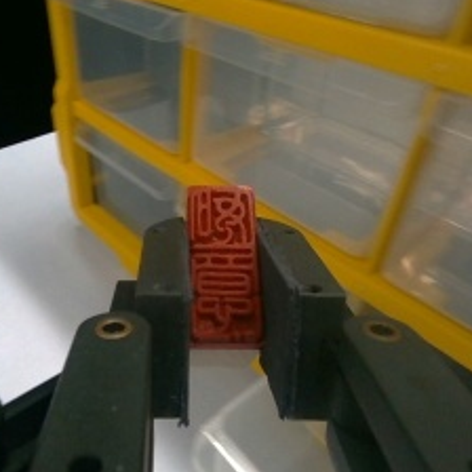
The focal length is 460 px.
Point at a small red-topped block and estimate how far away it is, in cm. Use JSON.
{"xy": [226, 321], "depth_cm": 9.3}
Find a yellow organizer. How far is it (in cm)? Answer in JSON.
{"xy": [420, 135], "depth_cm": 15.7}
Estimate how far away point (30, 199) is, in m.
0.440
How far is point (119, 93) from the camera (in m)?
0.296
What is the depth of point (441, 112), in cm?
15.1
